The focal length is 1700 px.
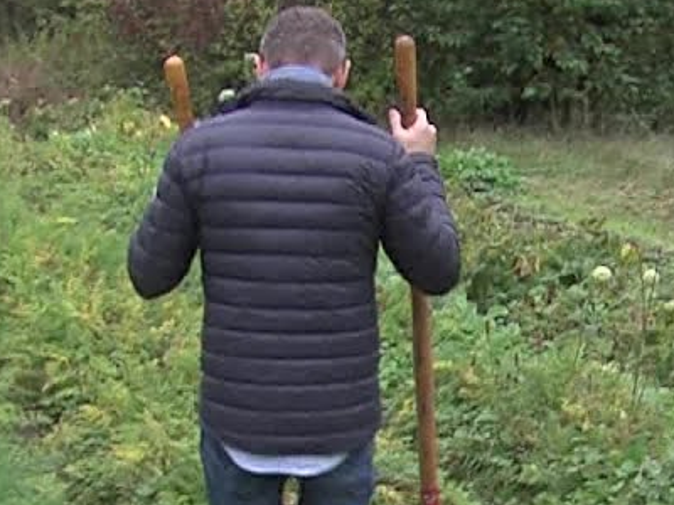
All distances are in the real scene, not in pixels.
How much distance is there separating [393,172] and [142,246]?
2.21 feet

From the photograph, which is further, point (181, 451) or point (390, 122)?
point (181, 451)

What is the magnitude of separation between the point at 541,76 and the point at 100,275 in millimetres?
9538

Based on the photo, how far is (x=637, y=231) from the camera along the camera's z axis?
34.9ft

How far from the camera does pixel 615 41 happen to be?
17.2m

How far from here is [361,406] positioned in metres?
4.27

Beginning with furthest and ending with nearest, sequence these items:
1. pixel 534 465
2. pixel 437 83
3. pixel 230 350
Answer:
pixel 437 83 > pixel 534 465 > pixel 230 350

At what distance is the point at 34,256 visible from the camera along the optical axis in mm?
8574

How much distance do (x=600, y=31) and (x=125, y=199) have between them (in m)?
7.82

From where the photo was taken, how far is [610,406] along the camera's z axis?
21.0 ft

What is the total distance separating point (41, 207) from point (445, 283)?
705cm

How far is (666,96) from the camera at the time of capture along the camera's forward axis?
1732 cm

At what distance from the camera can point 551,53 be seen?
17.0 metres

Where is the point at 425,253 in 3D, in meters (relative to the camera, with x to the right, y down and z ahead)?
(0.22, 0.00, 4.31)

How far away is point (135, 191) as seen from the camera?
10.7 m

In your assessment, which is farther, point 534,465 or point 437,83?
point 437,83

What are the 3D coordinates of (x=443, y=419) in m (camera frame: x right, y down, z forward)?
(0.43, 0.68, 6.85)

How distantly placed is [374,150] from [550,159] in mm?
10556

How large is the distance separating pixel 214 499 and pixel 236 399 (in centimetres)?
28

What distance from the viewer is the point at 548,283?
8650 mm

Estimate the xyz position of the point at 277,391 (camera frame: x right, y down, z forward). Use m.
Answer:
(-0.15, 0.34, 4.19)

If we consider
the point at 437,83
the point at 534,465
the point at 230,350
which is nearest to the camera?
the point at 230,350

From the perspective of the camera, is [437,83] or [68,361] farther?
[437,83]
